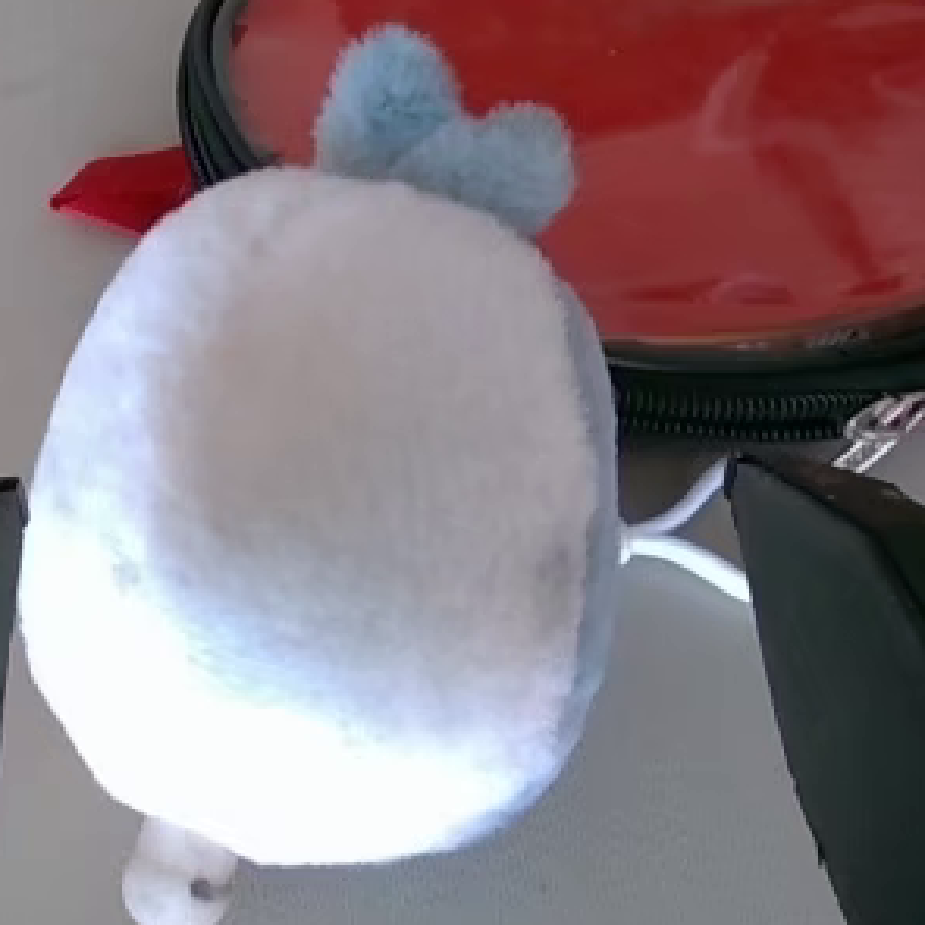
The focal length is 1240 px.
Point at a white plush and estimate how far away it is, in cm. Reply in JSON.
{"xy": [318, 506], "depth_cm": 12.7}
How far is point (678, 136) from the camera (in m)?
0.246
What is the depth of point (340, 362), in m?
0.133
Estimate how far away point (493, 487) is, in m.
0.128
